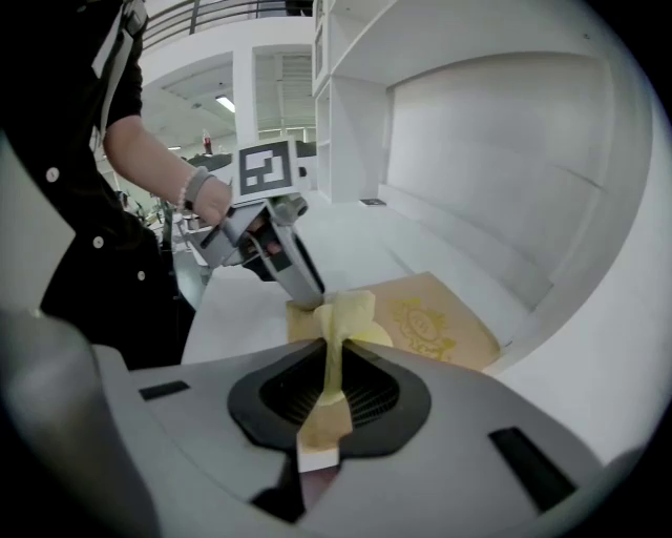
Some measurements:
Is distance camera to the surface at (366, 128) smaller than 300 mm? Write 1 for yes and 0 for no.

0

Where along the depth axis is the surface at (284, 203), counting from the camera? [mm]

It's roughly 151 mm from the lens.

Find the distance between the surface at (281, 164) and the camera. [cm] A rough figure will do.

13 cm from the camera.

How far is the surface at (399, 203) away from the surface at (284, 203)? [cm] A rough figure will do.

Around 54 cm.

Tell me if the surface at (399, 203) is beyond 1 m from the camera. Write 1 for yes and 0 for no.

0

